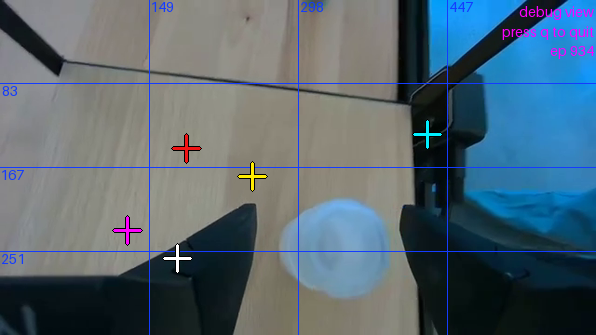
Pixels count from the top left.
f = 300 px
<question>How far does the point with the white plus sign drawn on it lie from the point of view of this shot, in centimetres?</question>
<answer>About 6.6 cm</answer>
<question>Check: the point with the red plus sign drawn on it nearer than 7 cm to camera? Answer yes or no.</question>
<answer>No</answer>
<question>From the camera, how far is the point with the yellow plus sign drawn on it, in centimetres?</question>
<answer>About 16.1 cm</answer>
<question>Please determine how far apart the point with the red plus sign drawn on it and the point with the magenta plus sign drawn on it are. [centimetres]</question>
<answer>About 4.9 cm</answer>
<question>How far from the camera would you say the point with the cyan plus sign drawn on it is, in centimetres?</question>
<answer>About 19.5 cm</answer>
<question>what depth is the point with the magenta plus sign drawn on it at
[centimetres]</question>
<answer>About 14.5 cm</answer>
